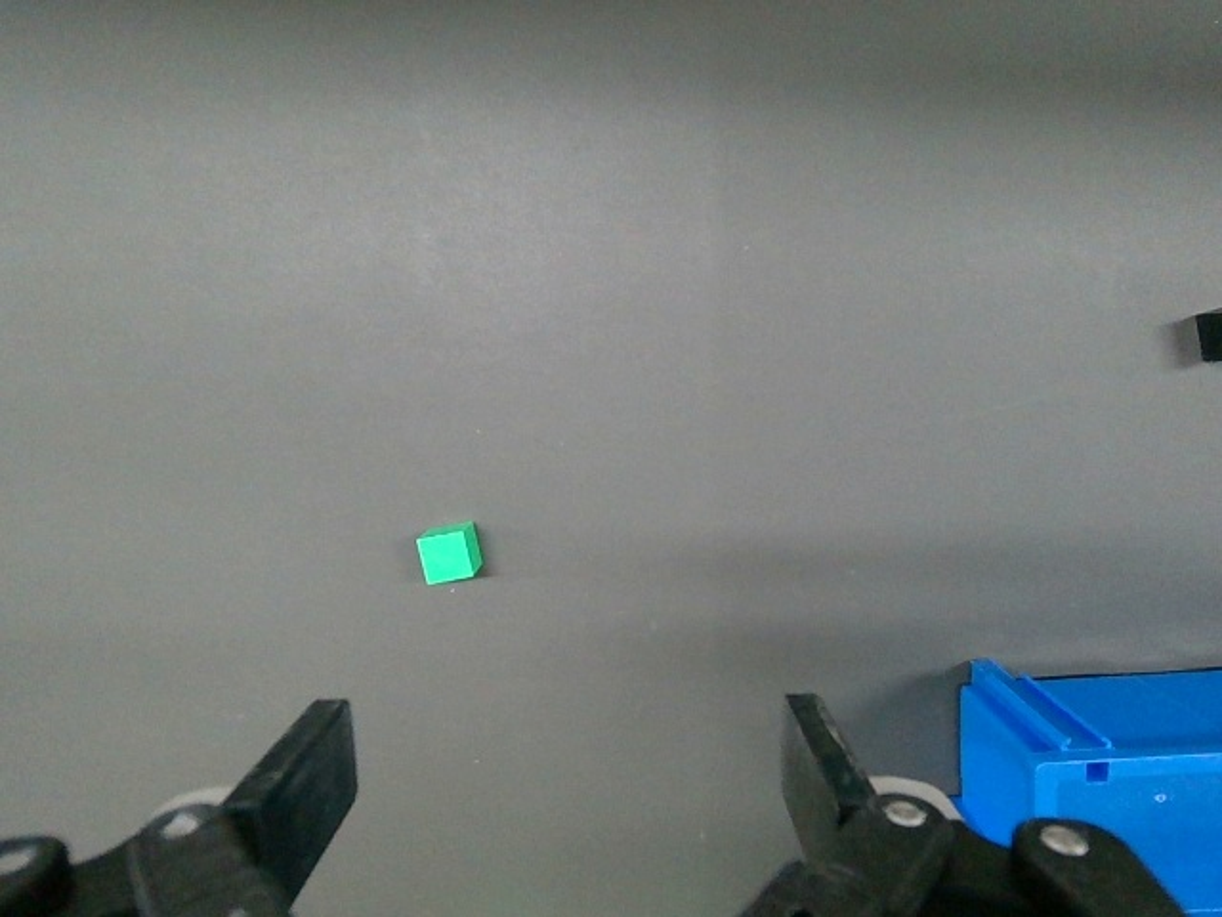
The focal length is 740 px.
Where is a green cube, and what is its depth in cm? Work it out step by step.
Position in the image: (447, 549)
Edges: (420, 559), (478, 548)
Size in pixels = sqrt((478 - 420)^2 + (559 - 548)^2) = 59 px
Physical size ≈ 4.2 cm
Distance from the camera = focal length * physical size / size in pixels = 740 * 4.2 / 59 = 52.7 cm
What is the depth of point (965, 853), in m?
0.102
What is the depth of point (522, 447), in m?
0.560
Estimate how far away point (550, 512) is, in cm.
56.6
